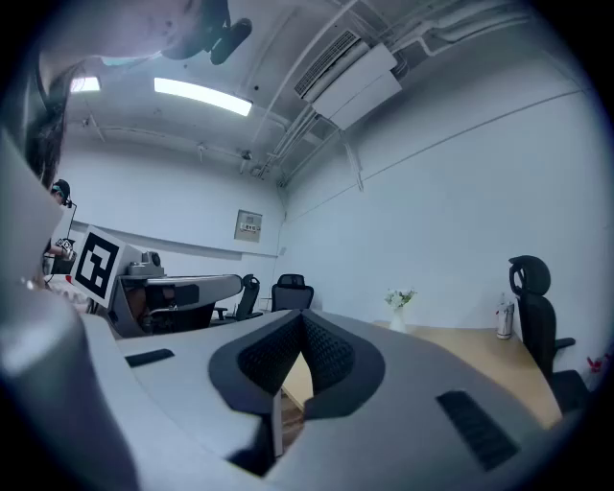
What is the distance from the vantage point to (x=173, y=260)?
5.926 ft

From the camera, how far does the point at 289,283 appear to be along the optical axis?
5.610 feet

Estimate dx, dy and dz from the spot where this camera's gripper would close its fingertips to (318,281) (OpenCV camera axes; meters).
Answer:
(0.202, 0.475, 1.688)

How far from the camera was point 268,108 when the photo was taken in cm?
135.3

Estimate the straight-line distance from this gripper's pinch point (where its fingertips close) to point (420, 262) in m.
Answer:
1.181

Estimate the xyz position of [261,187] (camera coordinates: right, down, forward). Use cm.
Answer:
(-86.8, -108.5, 280.3)

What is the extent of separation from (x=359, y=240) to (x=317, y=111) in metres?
1.521

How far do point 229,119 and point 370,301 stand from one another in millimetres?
3003

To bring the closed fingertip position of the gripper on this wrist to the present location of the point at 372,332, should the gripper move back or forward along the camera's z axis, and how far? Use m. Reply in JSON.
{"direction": "back", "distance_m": 0.039}

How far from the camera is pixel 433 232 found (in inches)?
33.18

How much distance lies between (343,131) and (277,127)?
1051mm

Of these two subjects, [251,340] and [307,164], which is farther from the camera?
[307,164]

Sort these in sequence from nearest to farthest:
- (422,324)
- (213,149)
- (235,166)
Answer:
1. (422,324)
2. (213,149)
3. (235,166)

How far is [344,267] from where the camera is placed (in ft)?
4.905

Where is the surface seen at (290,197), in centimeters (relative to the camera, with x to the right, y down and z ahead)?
(-27.8, -88.9, 288.7)

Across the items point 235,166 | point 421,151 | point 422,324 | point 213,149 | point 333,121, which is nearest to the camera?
point 422,324

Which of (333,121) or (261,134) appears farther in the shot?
(261,134)

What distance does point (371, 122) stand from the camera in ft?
4.614

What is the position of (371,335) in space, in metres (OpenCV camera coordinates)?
(0.036, 0.051, 0.065)

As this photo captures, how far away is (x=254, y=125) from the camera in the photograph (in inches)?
71.84

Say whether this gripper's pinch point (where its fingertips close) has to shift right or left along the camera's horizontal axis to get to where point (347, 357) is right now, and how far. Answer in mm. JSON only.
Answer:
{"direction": "right", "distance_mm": 28}

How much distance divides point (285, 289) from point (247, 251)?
45.19 inches

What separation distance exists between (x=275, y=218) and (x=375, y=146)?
2.124 m

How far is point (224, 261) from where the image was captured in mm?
2257

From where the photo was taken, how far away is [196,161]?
2.127 meters

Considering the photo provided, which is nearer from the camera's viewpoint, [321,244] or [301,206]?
[321,244]

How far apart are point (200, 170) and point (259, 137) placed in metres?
1.240
